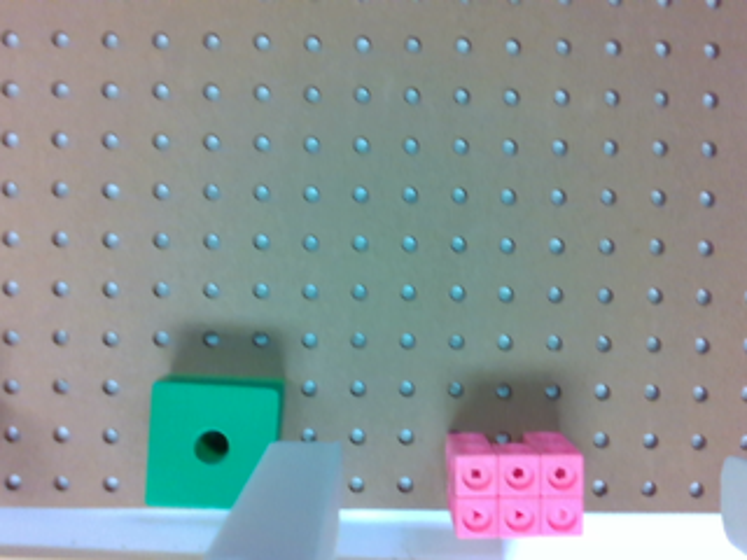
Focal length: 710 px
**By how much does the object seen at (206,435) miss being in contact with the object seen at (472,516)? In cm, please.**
9

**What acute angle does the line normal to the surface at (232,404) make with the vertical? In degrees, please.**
1

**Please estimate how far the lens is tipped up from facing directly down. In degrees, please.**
3

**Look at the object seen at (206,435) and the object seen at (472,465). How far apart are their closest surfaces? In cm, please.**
8

